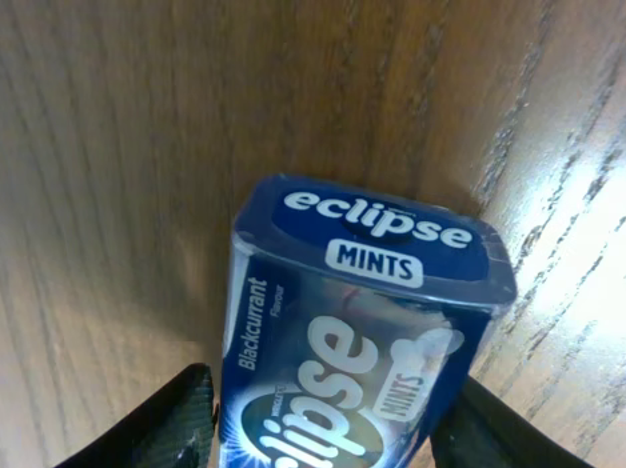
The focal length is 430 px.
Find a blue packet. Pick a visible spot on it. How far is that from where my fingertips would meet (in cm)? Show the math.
Where the fingertips would meet: at (315, 396), depth ≈ 9.5 cm
Blue packet: at (371, 288), depth ≈ 5.5 cm
Ahead = object depth - fingertip depth = 5.5 - 9.5 = -4.0 cm
Right of the fingertips ≈ 0.7 cm
Down from the fingertips ≈ -2.8 cm
Distance = √(ahead² + right² + down²) = √((-4.0)² + 0.7² + (-2.8)²) = 4.9 cm
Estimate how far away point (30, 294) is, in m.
0.108
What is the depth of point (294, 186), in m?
0.068
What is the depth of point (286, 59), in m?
0.064
